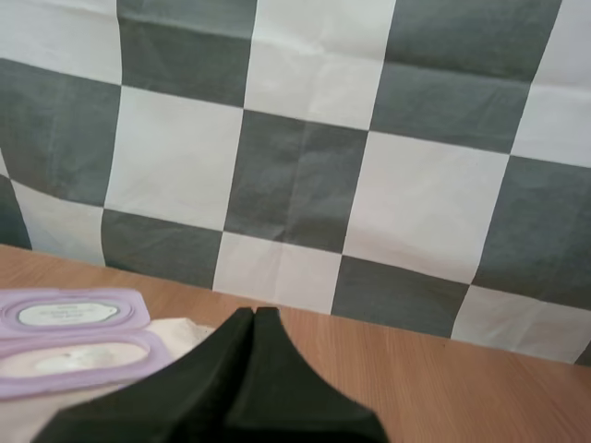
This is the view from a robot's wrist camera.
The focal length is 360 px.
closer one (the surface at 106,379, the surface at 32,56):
The surface at 106,379
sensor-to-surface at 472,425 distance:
32 centimeters
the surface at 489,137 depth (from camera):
39 centimeters
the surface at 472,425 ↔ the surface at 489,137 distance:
29 centimeters
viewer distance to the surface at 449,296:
43 centimeters
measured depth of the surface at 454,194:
41 centimeters
